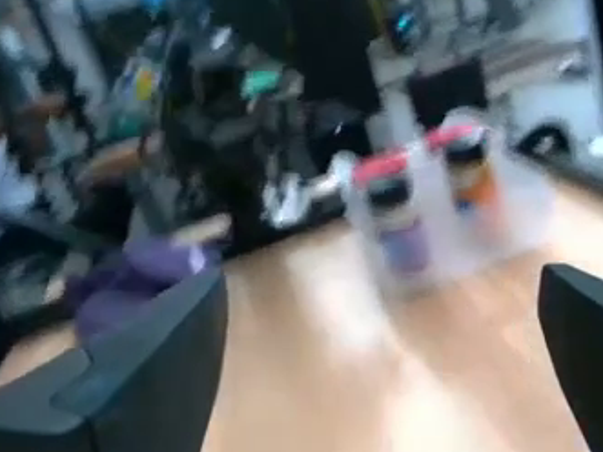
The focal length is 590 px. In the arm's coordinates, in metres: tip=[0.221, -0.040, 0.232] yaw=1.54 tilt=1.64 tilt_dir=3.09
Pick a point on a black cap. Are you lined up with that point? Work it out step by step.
Black cap: pixel (388, 192)
Where the gripper would land if it went straight down: below the image
Gap right in the image ≈ 0.010 m
Gap up in the image ≈ 0.425 m
Image right, in the arm's axes = (cos(yaw), sin(yaw)) = (cos(1.54), sin(1.54)) = (0.031, 1.000)
Image up, in the arm's axes = (-sin(yaw), cos(yaw)) = (-1.000, 0.031)
Move = gap right × image right + gap up × image up = 0.010 × (0.031, 1.000) + 0.425 × (-1.000, 0.031) = (-0.425, 0.023) m
Goal = tip + move = (0.221, -0.040) + (-0.425, 0.023) = (-0.204, -0.017) m
Distance to move = √((-0.425)² + 0.023²) = 0.426 m
Lined up (within 0.02 m)? 0.426 ≥ 0.02, so no
